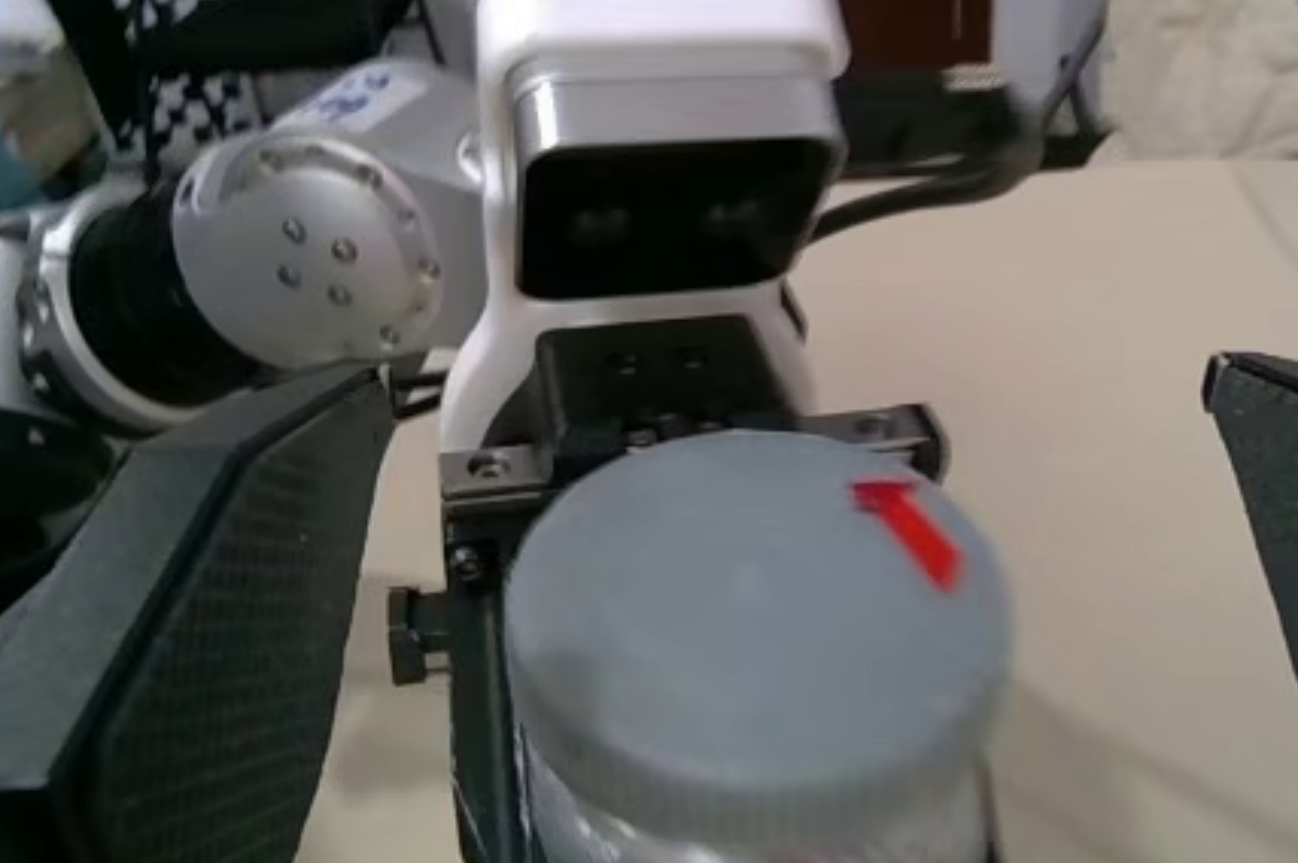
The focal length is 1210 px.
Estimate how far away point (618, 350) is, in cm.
18.5
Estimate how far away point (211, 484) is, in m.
0.071
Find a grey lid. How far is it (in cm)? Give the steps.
Location: (743, 670)
Opposite edges: (509, 639), (1007, 639)
Size in pixels = 1007 - 509 = 498 px
Actual size ≈ 4.2 cm
Distance from the camera = focal length · actual size / size in pixels = 1210 · 4.2 / 498 = 10.2 cm
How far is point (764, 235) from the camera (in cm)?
17.5
